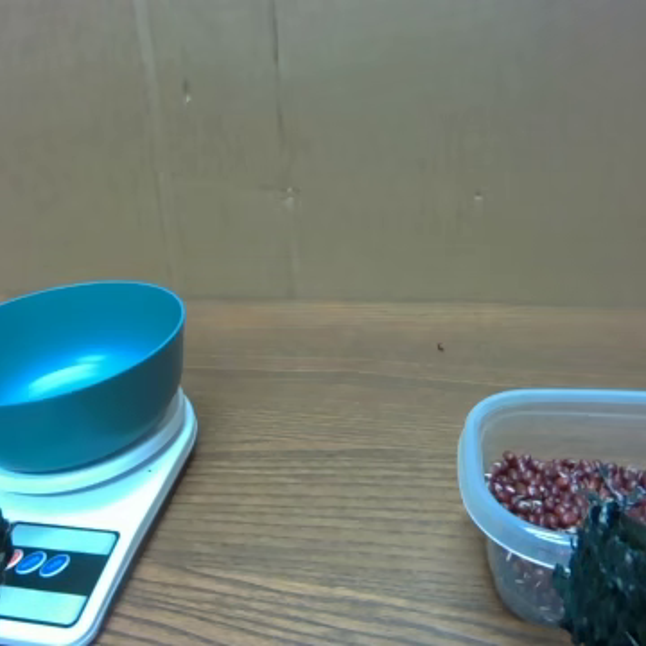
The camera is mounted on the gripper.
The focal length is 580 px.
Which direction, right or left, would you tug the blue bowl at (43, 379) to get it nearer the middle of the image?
Right.

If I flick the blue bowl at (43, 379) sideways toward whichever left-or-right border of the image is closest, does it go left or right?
Left.

